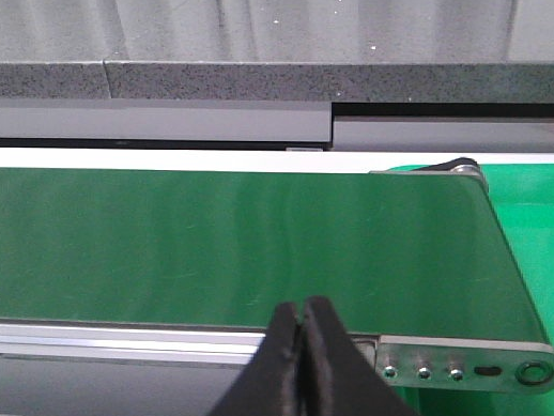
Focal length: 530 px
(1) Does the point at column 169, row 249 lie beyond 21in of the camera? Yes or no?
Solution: No.
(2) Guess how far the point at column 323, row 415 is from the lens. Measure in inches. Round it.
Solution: 3in.
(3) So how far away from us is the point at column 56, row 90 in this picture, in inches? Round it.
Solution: 21in.
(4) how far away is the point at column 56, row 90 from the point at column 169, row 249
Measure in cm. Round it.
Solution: 32cm.
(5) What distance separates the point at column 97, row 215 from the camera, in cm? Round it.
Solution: 34cm.
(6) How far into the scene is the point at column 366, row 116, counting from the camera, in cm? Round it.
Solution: 54cm.
